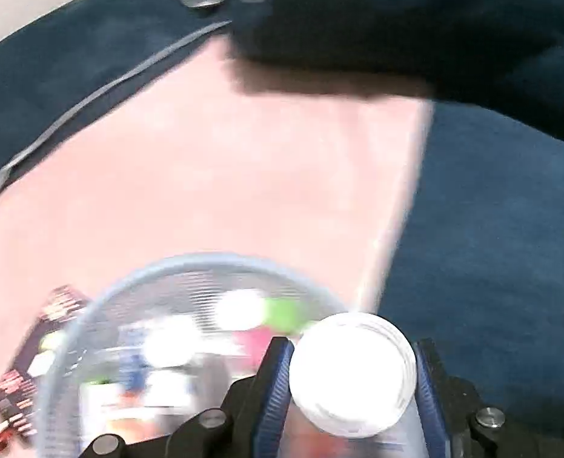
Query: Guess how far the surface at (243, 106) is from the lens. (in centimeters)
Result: 53.4 cm.
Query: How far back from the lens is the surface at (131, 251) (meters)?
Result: 0.366 m.
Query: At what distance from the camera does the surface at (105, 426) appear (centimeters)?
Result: 19.3 cm.
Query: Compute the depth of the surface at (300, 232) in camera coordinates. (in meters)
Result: 0.377 m.
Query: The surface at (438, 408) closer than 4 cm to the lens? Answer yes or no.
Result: No.
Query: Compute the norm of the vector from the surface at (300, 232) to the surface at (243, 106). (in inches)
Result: 10.0 in.
